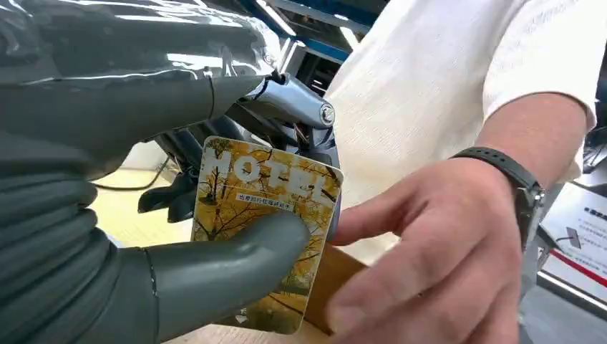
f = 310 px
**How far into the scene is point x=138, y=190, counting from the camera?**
47 cm

